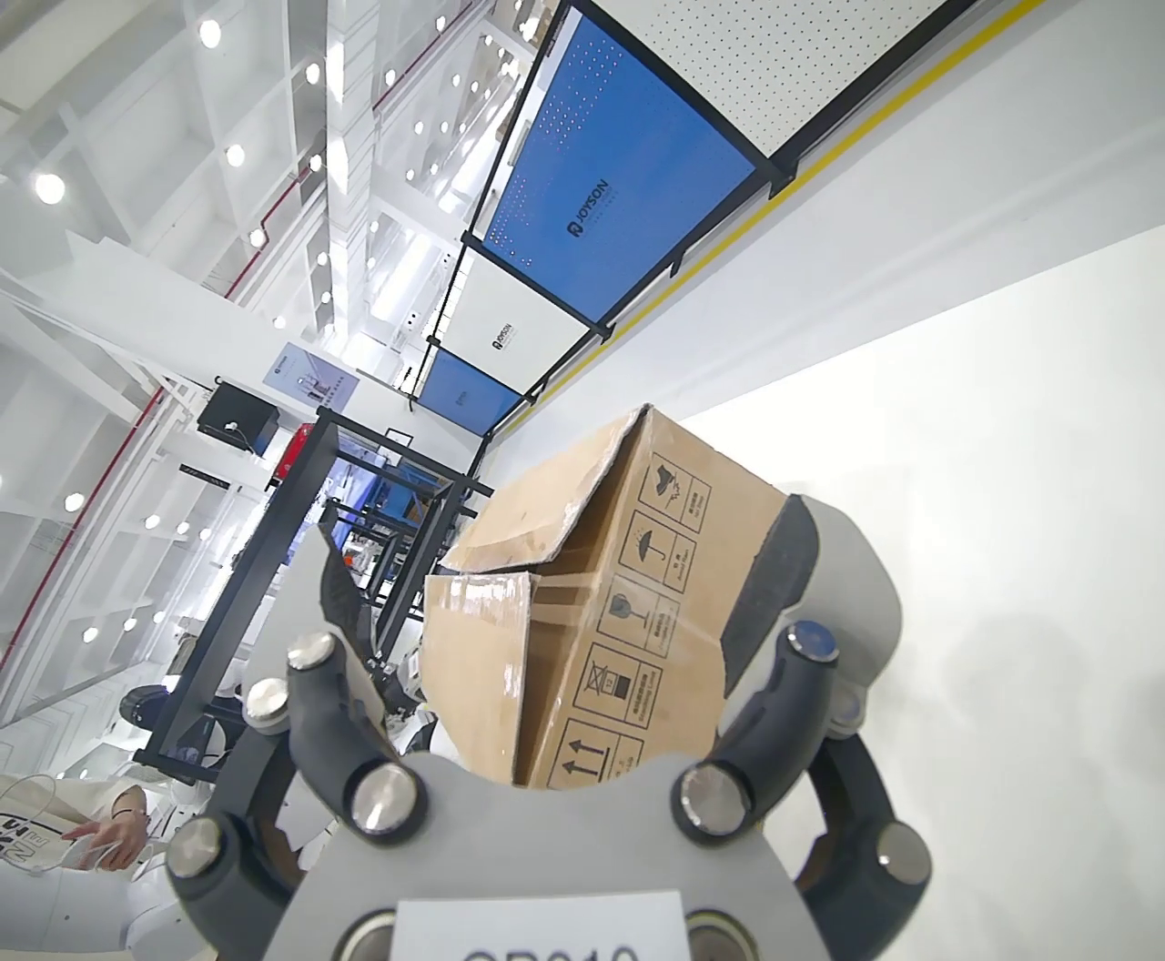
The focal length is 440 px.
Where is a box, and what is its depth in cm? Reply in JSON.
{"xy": [572, 659], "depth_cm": 23.0}
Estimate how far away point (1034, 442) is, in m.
0.21
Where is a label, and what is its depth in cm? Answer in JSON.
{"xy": [616, 685], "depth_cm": 23.6}
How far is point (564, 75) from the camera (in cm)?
186.4
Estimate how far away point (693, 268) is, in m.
2.43
